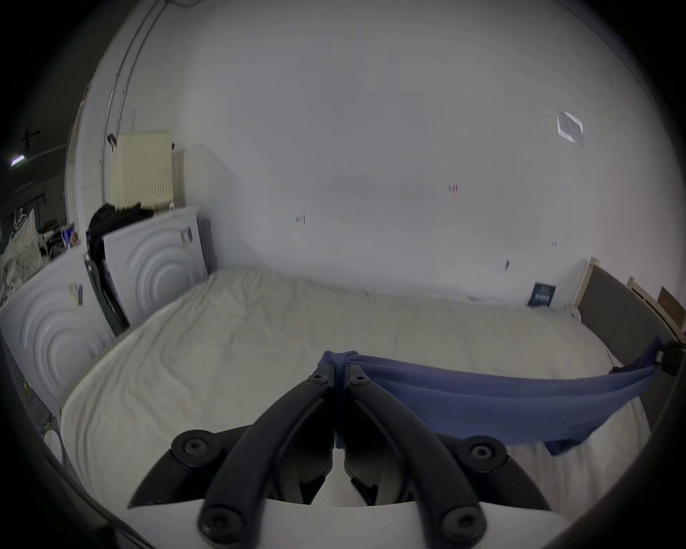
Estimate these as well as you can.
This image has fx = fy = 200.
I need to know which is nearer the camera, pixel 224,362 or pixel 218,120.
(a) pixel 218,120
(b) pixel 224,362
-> b
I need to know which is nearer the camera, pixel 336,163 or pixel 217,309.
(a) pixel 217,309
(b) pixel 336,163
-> a
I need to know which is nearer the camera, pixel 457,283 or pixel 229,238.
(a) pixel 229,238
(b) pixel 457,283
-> b
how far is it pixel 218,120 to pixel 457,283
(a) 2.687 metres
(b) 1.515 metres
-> b
